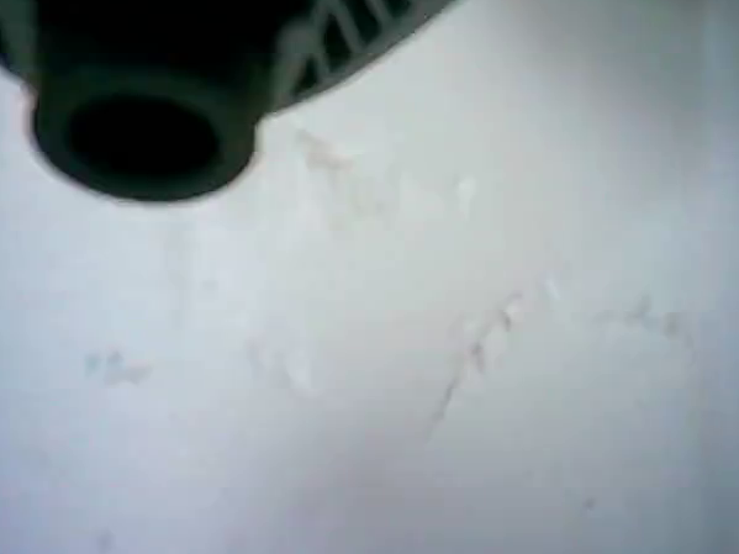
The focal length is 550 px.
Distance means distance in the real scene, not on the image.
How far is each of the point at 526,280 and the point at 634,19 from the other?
0.112 meters

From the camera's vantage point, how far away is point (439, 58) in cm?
21.3

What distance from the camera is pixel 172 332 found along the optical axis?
219 millimetres

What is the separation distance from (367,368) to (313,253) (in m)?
0.052

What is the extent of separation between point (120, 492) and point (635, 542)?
22.9 cm

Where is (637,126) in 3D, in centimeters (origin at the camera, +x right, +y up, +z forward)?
(10.9, 6.1, 22.5)

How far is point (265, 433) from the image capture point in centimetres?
23.0

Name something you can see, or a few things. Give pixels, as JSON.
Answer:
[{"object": "black sleeve", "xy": [143, 127]}]

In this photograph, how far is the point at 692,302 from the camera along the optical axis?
241mm

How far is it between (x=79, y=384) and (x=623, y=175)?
23.2 centimetres

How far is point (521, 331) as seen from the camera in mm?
235

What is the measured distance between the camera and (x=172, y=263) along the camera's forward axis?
0.705ft

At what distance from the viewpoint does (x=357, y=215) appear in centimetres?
21.9

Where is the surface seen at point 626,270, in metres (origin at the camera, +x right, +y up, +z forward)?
(0.109, 0.003, 0.235)

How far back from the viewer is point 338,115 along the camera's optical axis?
21.2cm
